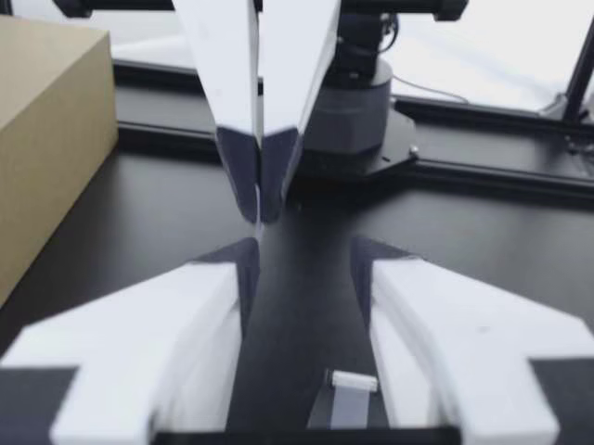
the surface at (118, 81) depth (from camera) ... 29.3 in
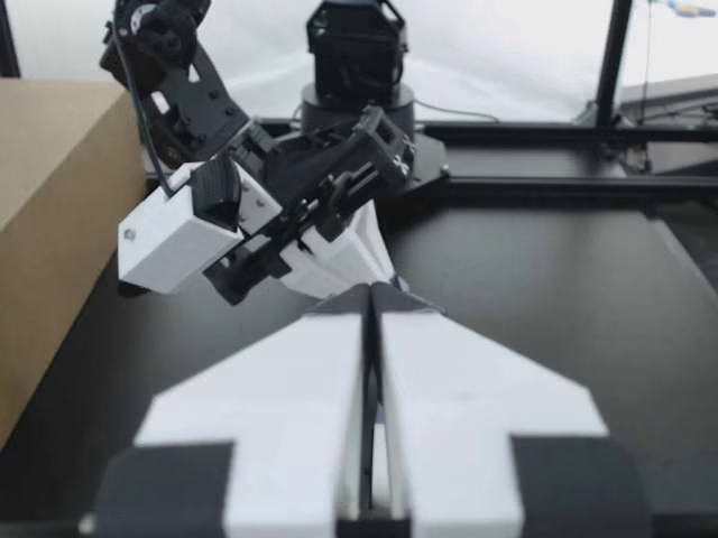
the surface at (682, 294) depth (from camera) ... 24.3 in
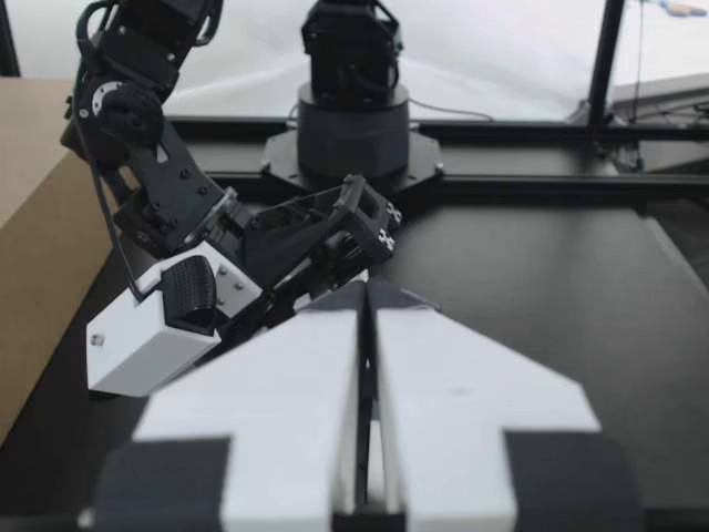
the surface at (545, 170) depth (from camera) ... 32.3 in
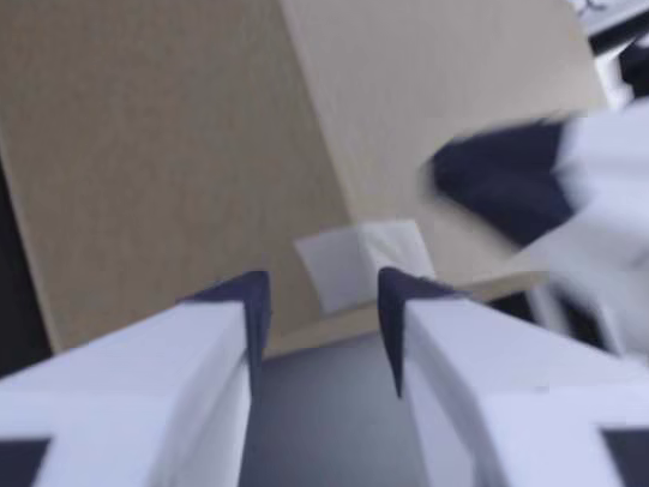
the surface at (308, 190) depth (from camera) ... 7.9 in
